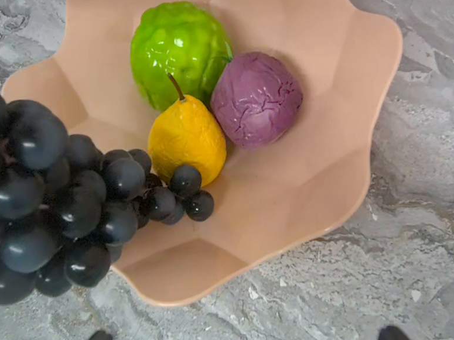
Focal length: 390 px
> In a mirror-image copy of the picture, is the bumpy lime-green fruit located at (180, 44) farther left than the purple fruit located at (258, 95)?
no
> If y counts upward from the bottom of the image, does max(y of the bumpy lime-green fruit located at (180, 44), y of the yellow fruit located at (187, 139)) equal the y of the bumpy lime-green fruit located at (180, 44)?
yes
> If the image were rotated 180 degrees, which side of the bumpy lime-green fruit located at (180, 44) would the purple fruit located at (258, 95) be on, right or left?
left
